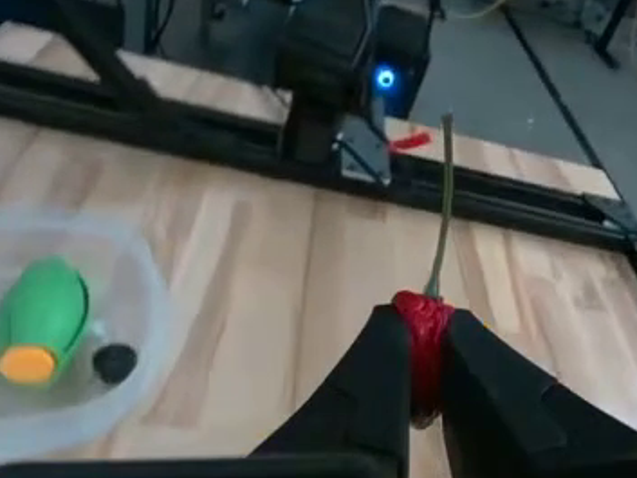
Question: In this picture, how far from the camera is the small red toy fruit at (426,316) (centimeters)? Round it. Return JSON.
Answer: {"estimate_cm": 10}

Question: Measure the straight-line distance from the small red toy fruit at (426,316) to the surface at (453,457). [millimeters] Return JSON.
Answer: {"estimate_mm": 23}

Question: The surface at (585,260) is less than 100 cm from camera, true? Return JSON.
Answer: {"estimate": true}

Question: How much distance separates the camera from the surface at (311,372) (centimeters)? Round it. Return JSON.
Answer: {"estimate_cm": 41}

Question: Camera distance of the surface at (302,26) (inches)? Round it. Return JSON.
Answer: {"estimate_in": 19}

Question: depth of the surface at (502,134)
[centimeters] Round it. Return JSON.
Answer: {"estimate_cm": 280}

